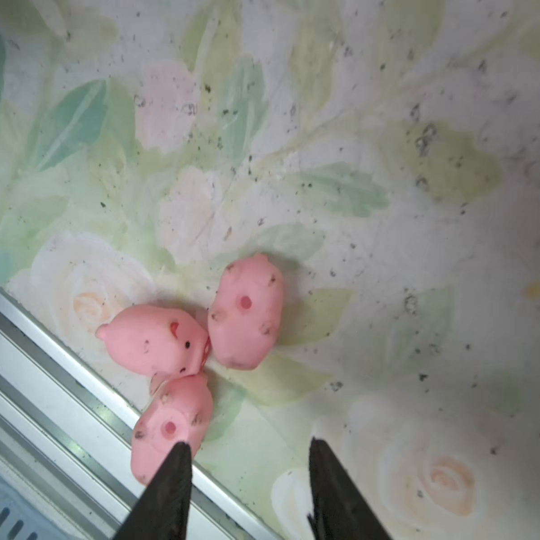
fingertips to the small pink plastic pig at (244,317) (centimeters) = 5
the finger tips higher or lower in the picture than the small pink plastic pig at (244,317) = lower
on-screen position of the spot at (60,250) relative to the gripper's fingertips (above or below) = above
